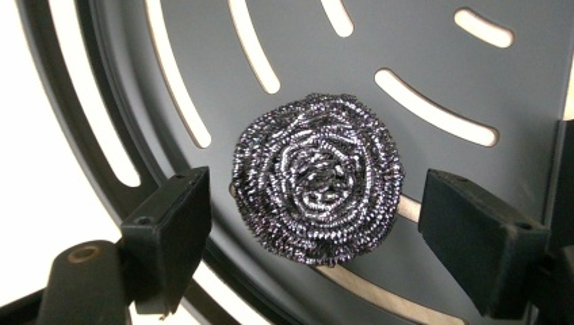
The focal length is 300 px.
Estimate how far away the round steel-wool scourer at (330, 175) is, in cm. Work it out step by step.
Physical size ≈ 5.6 cm
Opposite edges: (241, 214), (395, 148)
Size in the image = √((395 − 241)² + (214 − 148)²) = 168 px
Distance = focal length × physical size ÷ size in the image = 300 × 5.6 ÷ 168 = 10.0 cm
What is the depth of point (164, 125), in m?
0.141
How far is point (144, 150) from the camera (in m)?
0.141
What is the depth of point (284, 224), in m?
0.096
